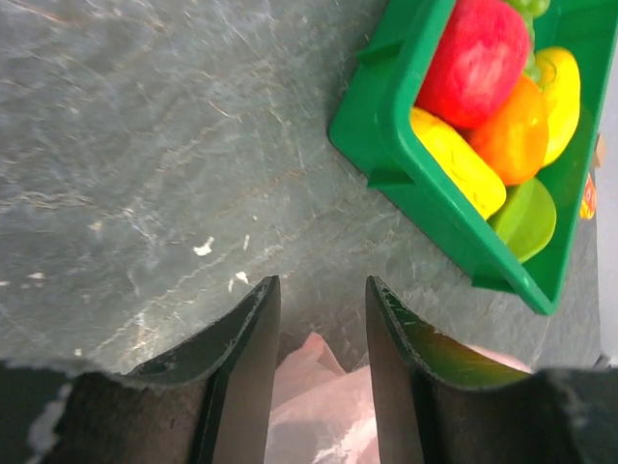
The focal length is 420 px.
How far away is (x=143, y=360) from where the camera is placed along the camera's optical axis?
0.178 meters

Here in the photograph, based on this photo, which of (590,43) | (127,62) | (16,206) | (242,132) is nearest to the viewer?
(16,206)

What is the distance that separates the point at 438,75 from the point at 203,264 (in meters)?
0.159

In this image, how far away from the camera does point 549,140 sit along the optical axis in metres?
0.335

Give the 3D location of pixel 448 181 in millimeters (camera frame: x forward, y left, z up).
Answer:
(212, -72, 26)

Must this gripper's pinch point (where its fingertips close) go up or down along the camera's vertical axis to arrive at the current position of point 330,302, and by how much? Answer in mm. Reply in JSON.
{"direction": "down", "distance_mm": 22}

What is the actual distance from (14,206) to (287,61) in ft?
0.461

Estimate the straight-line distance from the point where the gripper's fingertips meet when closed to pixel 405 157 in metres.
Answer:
0.079

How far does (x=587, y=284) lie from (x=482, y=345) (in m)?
0.316

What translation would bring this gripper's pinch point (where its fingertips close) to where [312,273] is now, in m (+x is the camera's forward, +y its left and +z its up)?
(0.088, 0.003, -0.004)

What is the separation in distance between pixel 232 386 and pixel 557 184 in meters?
0.377

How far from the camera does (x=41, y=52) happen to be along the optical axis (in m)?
0.151

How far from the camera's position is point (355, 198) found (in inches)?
10.14

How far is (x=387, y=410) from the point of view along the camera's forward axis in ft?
0.319

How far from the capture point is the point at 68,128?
0.157 metres

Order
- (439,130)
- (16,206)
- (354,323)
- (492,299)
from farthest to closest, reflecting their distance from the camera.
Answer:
(492,299) > (354,323) > (439,130) > (16,206)

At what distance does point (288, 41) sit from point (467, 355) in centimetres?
19.1

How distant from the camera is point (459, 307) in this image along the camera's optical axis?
344mm

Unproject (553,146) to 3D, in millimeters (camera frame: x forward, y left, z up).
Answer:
(340, -206, 72)

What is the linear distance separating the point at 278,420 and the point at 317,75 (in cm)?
17.7

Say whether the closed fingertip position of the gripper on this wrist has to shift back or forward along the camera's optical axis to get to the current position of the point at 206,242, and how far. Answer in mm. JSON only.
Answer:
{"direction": "forward", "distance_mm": 45}

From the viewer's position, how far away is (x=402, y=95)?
18.6 centimetres

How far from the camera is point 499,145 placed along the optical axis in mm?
274

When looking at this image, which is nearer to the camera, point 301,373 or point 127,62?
point 127,62

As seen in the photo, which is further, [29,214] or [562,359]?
[562,359]

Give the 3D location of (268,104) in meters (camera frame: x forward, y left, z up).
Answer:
(0.214, 0.020, 0.064)
